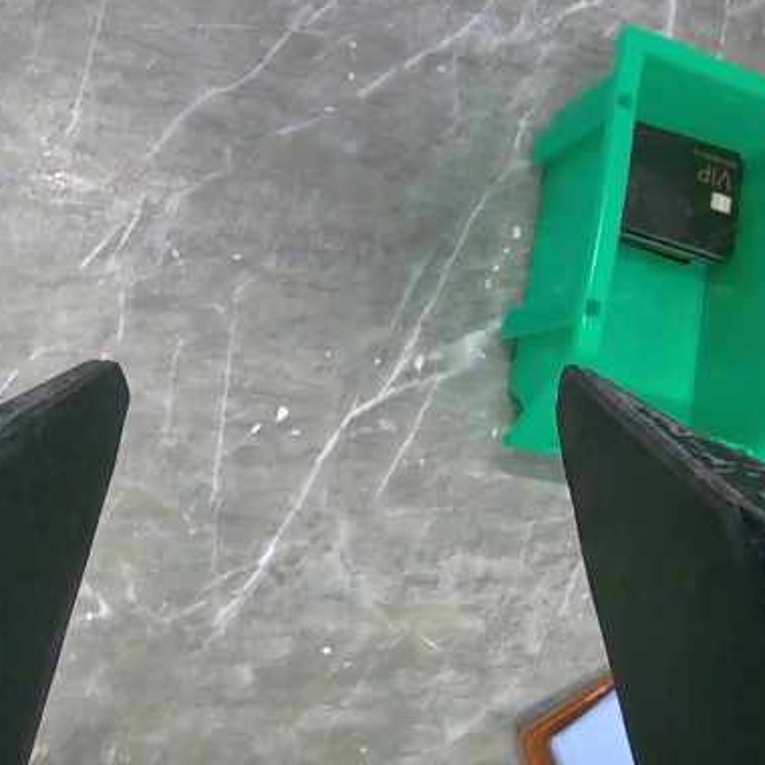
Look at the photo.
The distance between the camera and the green bin located at (723, 343) comes out to 0.39 meters.
The side-to-side move that centers the gripper on the green bin located at (723, 343) is 0.17 meters to the right.
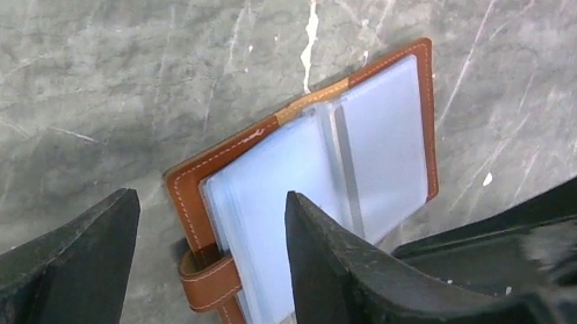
The distance between the camera and the card holder located at (329, 122) comes out to 0.21 meters.
The side-to-side move that centers the gripper on the card holder located at (329, 122) is 0.05 meters to the right.
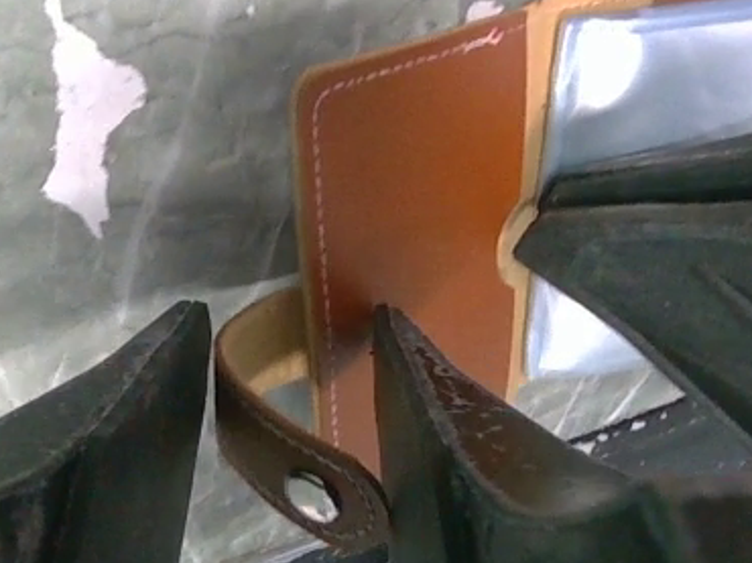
The distance between the camera and the card holder located at (433, 139) comes out to 0.16 meters.
The side-to-side move that centers the gripper on the card holder located at (433, 139) is 0.02 meters to the right.
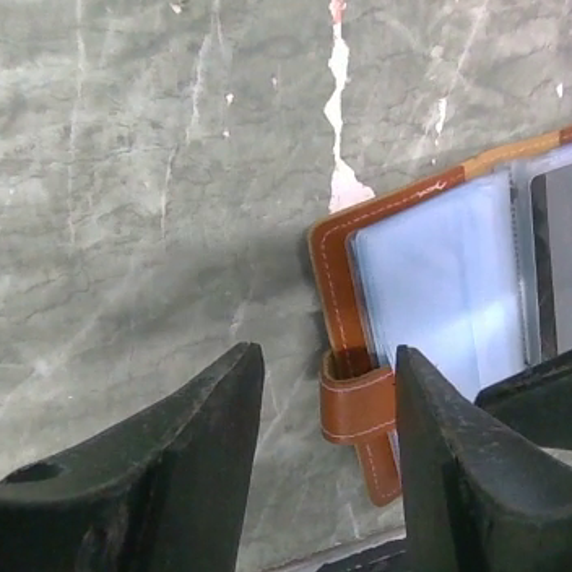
The distance between the camera and the card holder located at (522, 197) comes out to 0.21 meters.
The side-to-side move that centers the gripper on the card holder located at (522, 197) is 0.05 meters to the right.
